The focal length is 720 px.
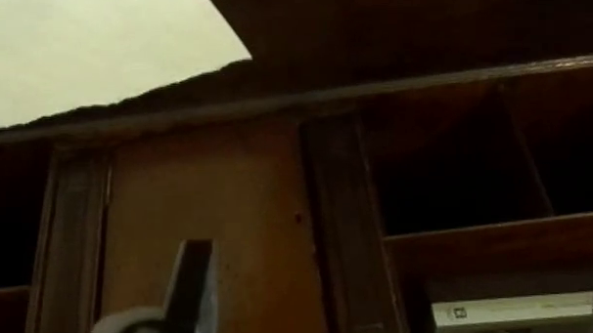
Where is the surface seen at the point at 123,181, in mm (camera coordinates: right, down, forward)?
(-131, 11, 539)

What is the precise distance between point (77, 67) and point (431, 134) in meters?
0.293

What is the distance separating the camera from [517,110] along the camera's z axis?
23.91 inches

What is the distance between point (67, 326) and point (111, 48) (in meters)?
0.199

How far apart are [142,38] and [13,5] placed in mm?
89

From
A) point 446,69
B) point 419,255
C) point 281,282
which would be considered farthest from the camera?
point 446,69

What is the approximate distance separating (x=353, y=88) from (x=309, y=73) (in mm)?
40

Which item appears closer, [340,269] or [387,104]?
[340,269]

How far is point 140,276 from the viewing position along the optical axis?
0.483m

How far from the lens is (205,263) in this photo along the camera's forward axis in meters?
0.145

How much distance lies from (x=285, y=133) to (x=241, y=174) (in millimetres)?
51

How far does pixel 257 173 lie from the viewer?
20.78 inches

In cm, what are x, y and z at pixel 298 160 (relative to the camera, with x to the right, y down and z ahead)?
(0.2, -0.4, 53.4)

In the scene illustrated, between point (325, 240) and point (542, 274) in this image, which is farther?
point (542, 274)

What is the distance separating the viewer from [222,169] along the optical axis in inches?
21.05

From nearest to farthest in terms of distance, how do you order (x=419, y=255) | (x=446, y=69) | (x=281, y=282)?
(x=281, y=282) → (x=419, y=255) → (x=446, y=69)

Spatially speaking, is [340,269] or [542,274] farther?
[542,274]

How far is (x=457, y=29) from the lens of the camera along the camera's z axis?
53.6 centimetres

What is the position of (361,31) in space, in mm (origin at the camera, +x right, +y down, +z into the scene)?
(47, -99, 528)

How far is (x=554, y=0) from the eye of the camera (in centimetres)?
52.3

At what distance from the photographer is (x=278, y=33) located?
0.522m

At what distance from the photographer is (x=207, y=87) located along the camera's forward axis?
1.825 ft

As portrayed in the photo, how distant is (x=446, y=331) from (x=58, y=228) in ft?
0.991
